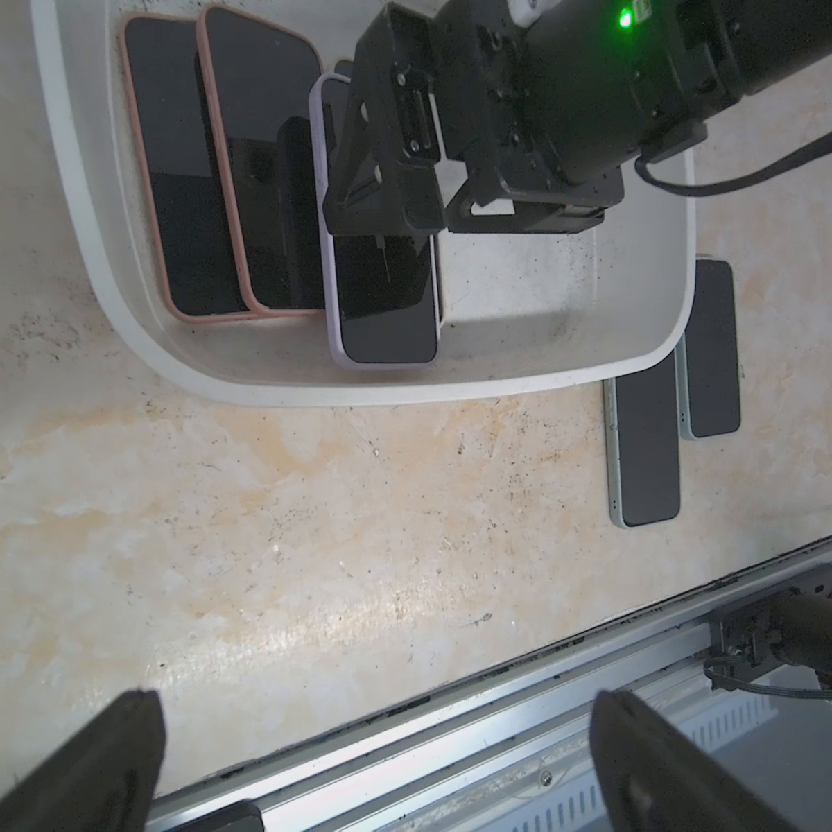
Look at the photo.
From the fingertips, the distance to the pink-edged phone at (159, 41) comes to 29.9 centimeters.
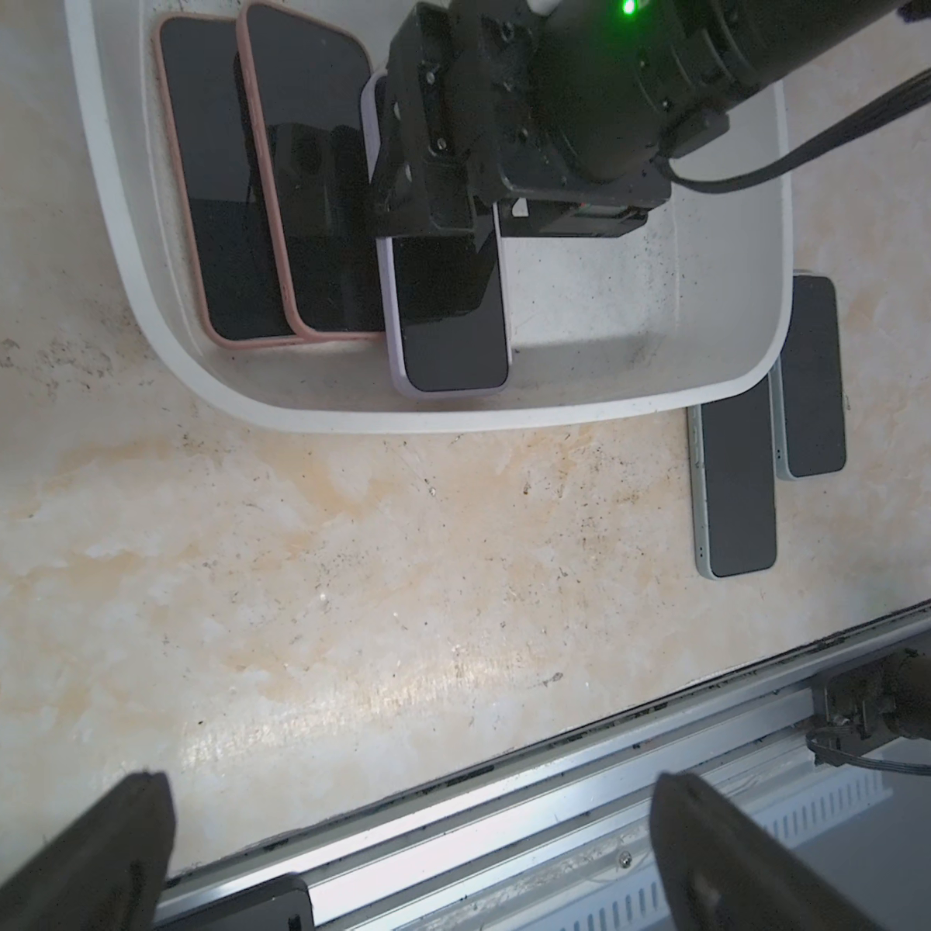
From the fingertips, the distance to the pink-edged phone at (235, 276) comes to 23.2 centimeters.
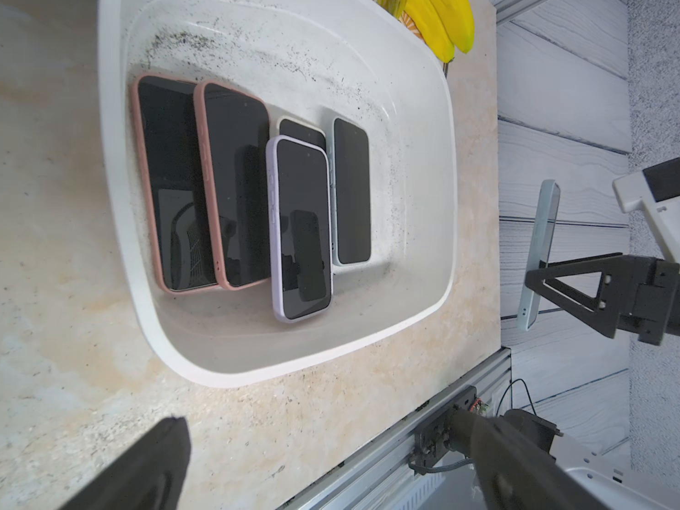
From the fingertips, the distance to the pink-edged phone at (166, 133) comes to 19.6 centimeters.
